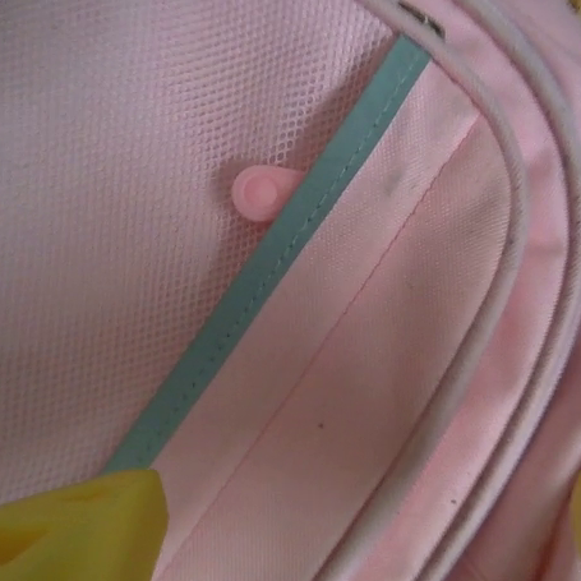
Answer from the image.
1. If this image were projected onto a see-through screen, is the grey reflective strip on the left or right for viewers on the projector's side?
right
2. If the grey reflective strip were shoved to the left across the picture, would it head toward the edge or the middle?
the middle
